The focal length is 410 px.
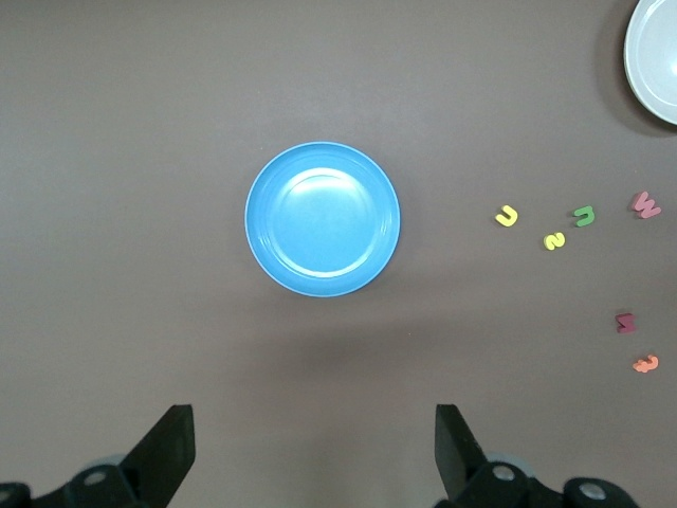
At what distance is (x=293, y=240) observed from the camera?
542 mm

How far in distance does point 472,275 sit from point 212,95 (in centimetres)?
41.4

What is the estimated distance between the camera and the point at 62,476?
0.608 meters

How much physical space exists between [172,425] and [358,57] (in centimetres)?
49.4

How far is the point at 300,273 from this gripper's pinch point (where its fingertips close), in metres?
0.384

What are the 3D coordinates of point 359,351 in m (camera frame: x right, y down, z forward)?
(0.024, 0.130, 0.570)

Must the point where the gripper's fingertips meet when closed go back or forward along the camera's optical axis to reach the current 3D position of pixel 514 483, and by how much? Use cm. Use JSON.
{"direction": "back", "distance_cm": 6.5}

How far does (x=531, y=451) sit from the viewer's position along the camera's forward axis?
58.9 centimetres

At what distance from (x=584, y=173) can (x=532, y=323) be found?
21.0 cm

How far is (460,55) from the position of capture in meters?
0.509

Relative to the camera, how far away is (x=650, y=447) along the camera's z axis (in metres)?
0.585

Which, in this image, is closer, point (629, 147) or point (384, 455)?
point (629, 147)

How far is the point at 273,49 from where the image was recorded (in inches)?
20.13

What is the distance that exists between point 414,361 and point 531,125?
34.8cm

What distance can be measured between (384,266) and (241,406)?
290mm

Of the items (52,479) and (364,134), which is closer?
(364,134)

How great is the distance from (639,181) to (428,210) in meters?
0.276

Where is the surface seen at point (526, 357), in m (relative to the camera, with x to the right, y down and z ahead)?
(0.257, 0.137, 0.568)

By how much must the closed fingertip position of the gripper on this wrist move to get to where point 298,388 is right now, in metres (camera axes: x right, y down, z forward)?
(-0.051, 0.122, 0.416)

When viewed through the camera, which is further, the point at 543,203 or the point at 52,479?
the point at 52,479

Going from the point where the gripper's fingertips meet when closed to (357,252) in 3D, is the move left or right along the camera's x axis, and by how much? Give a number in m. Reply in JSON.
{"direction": "right", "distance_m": 0.030}

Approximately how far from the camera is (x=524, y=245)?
0.545 m

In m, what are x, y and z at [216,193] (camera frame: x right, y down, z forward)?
(-0.166, -0.086, 0.540)

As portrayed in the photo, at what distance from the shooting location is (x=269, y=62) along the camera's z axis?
514mm

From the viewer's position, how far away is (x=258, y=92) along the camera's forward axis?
520 mm
